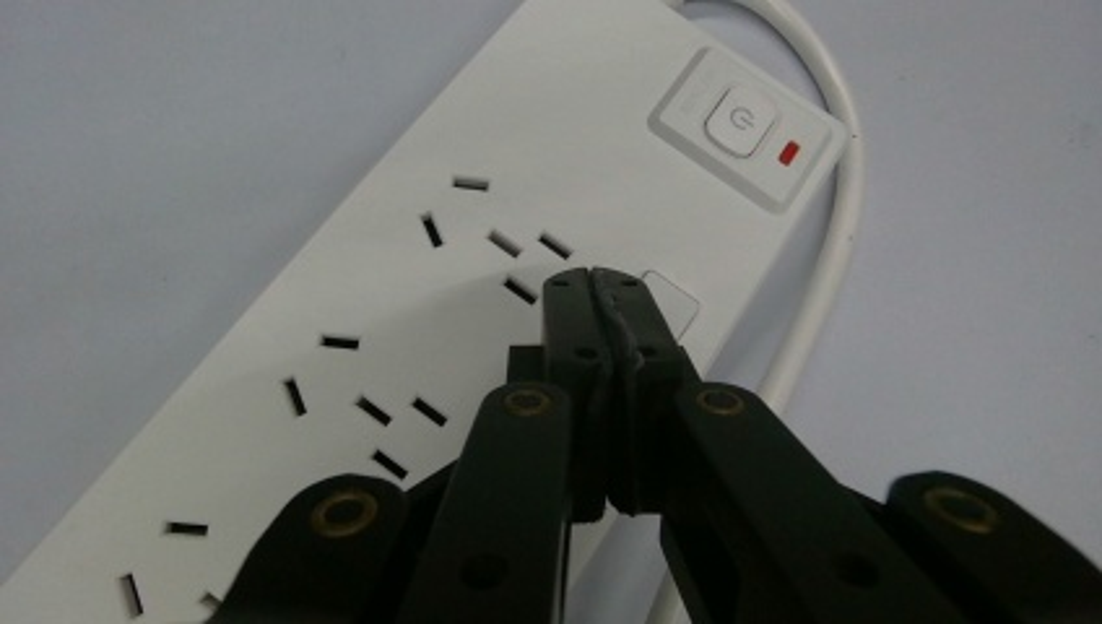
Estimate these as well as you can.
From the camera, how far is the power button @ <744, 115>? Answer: I'd estimate 13.3 cm.
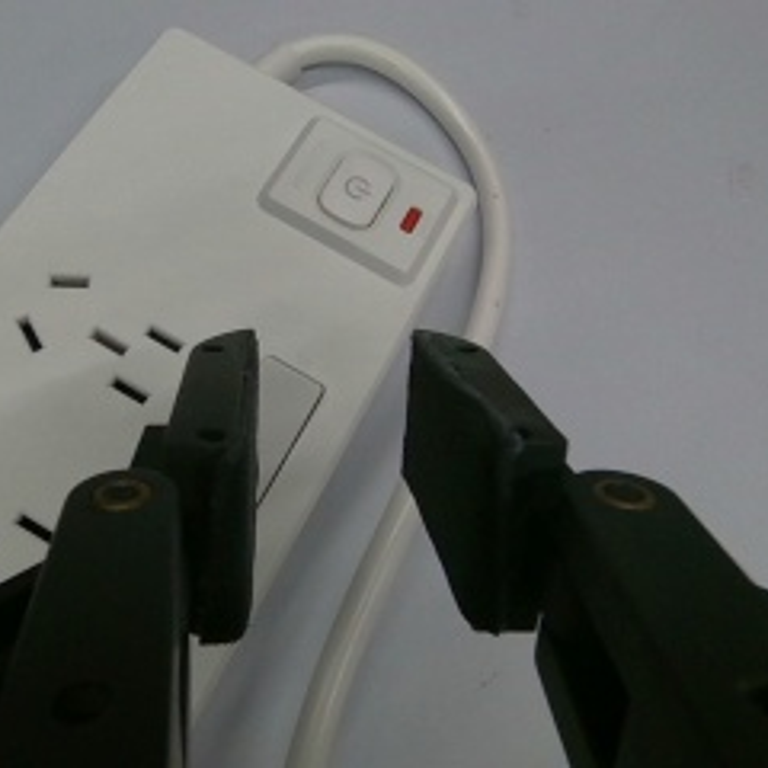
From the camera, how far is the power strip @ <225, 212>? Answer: I'd estimate 15.2 cm.
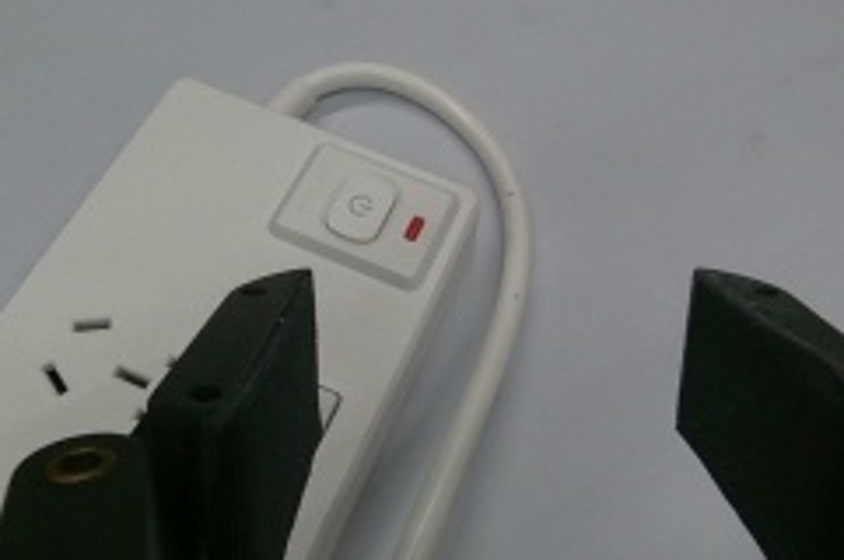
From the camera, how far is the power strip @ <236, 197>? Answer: I'd estimate 18.1 cm.
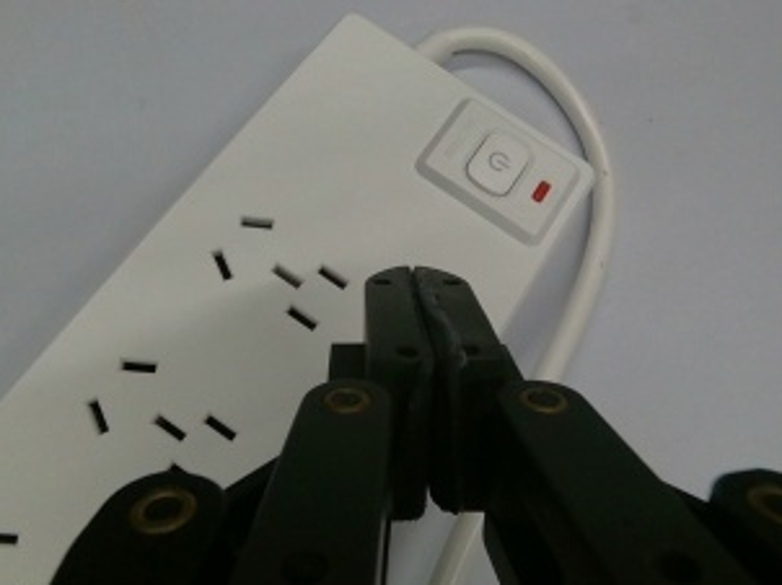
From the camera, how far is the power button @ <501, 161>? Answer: I'd estimate 14.9 cm.
